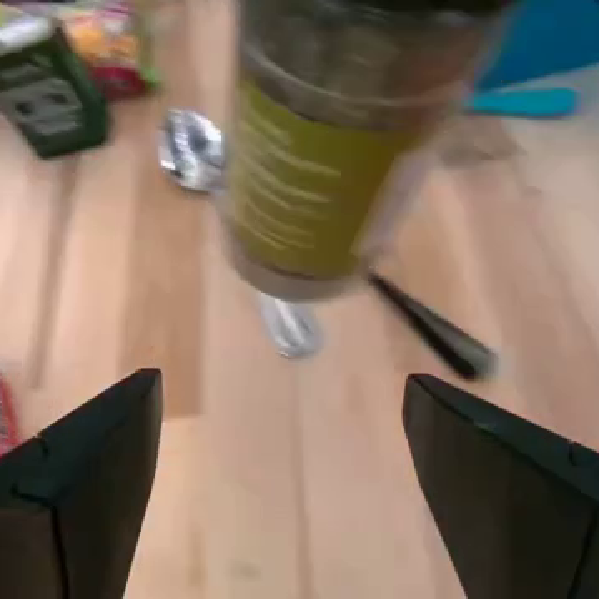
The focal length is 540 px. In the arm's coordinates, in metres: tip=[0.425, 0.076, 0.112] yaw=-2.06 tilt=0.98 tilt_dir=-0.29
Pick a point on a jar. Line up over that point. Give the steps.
Jar: pixel (343, 142)
Where the gripper would land: (354, 523)
Error right in the image ~ 0.019 m (measured parallel to the ground, though from here the point appears left of the landing spot)
Error up in the image ~ 0.026 m
Image right, in the arm's axes = (cos(yaw), sin(yaw)) = (cos(-2.06), sin(-2.06)) = (-0.470, -0.883)
Image up, in the arm's axes = (-sin(yaw), cos(yaw)) = (0.883, -0.470)
Move = error right * image right + error up * image up = 0.019 * (-0.470, -0.883) + 0.026 * (0.883, -0.470) = (0.014, -0.029) m
Target = tip + move = (0.425, 0.076) + (0.014, -0.029) = (0.439, 0.047) m
Distance to move = sqrt(0.014**2 + (-0.029)**2) = 0.032 m
Lined up to begin with (within 0.02 m)? 0.032 >= 0.02, so no
